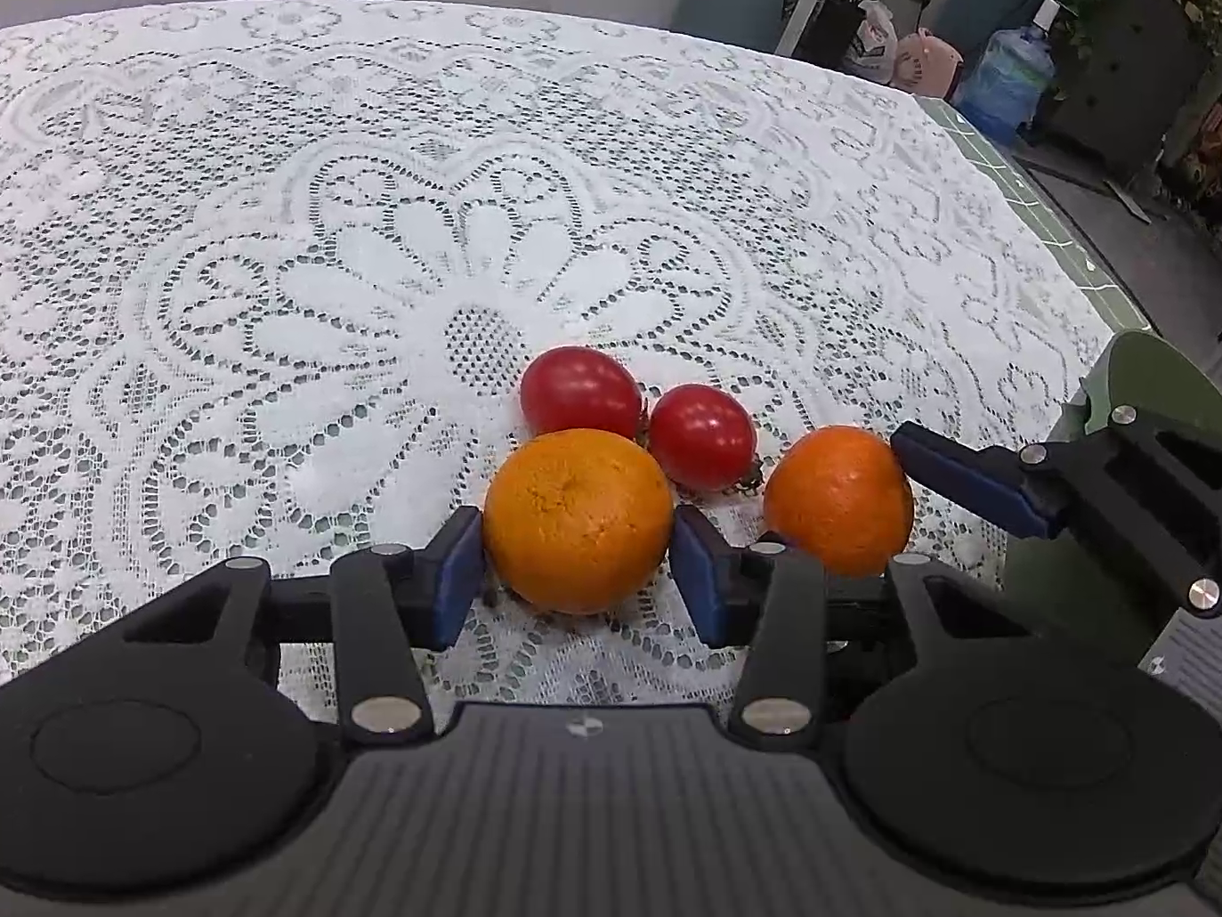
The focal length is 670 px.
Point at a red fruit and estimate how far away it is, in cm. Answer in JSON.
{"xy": [568, 385], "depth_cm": 18.1}
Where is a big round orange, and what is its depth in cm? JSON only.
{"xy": [578, 510], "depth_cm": 13.7}
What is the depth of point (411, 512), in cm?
16.9
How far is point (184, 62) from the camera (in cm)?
27.5
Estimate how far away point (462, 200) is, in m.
0.255
